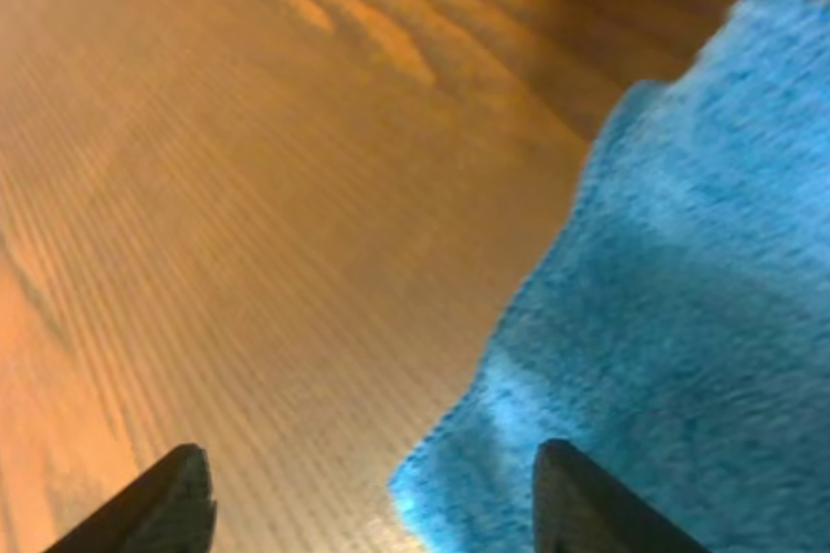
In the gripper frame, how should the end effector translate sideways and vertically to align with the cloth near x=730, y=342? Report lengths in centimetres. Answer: right by 5.8 cm / up by 2.0 cm
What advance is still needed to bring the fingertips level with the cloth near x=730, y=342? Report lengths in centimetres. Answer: approximately 1.1 cm
